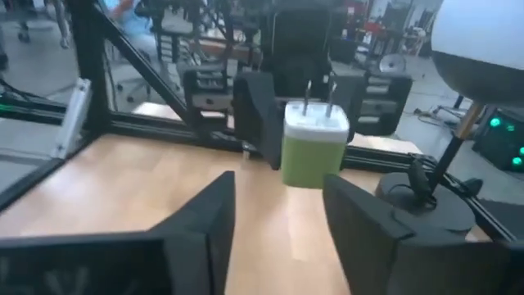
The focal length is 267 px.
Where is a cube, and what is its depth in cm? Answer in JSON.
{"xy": [316, 152], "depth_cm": 13.9}
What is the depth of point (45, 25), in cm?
418.9
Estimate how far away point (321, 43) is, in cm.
21.9
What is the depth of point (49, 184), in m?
0.391
